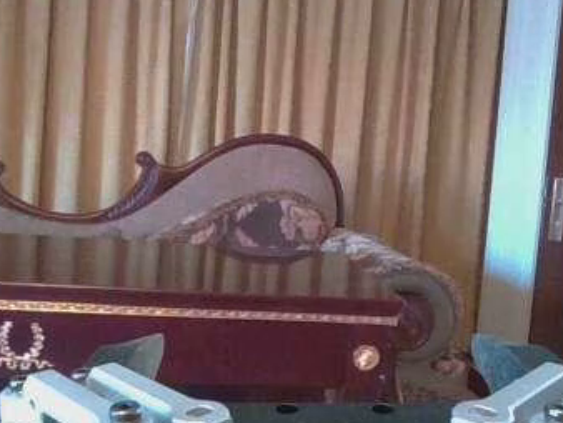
Operator: Estimate the camera's range to the spot at pixel (328, 39).
Options: 27 feet | 10 feet | 6 feet | 17 feet
Robot: 10 feet
Operator: Estimate the camera's range to the spot at pixel (410, 172).
Options: 11 feet | 16 feet
Robot: 11 feet
Operator: Estimate the camera's range to the spot at pixel (132, 327).
Options: 3 feet | 2 feet | 6 feet
Robot: 3 feet
Operator: Estimate the camera's range to the spot at pixel (468, 209).
Options: 8 feet | 16 feet | 22 feet | 11 feet
Robot: 11 feet
